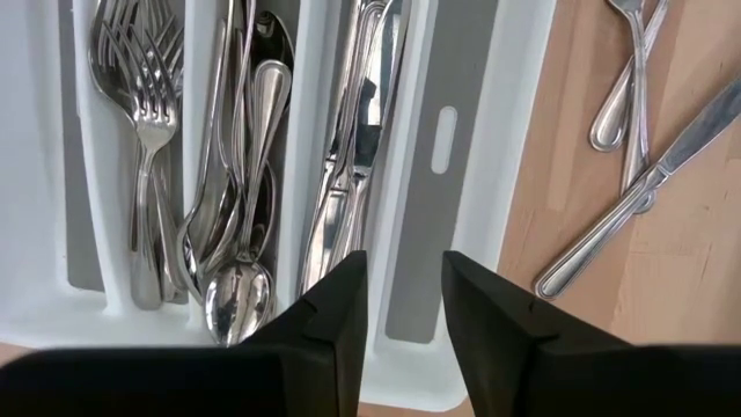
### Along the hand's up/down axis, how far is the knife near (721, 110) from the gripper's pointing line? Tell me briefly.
That's 3.1 centimeters up, gripper frame.

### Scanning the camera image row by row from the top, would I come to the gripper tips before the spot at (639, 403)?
Yes.

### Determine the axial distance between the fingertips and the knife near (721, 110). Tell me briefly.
14.2 centimeters more.

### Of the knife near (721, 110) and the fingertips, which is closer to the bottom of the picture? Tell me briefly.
The fingertips are nearer the bottom of the picture than the knife near (721, 110).

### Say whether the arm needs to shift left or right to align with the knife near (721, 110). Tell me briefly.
Right, I think.

